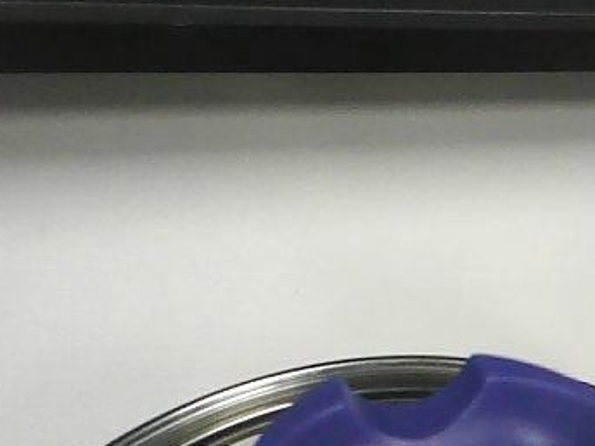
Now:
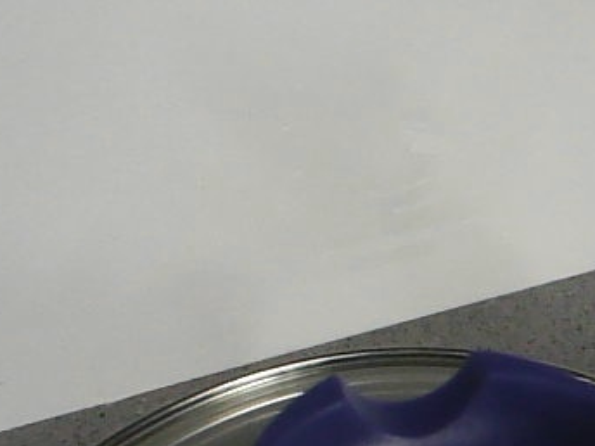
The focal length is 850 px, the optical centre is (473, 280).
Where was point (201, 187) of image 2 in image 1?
hidden
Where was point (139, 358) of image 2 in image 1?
out of view
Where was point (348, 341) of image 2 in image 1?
out of view
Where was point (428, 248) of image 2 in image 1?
out of view
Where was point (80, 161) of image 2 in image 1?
hidden
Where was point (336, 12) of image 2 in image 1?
[528, 303]
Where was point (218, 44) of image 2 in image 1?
[441, 326]
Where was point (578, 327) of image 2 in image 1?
out of view
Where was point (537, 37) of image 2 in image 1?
out of view
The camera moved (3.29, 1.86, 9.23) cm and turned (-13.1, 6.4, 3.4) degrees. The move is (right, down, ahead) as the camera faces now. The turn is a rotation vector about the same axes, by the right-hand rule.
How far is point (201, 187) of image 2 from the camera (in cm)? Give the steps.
In image 1: hidden, so can't triangulate
Estimated depth ≈ 36.4 cm
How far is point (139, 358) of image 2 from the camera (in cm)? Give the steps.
In image 1: out of view, so can't triangulate
Estimated depth ≈ 39.7 cm
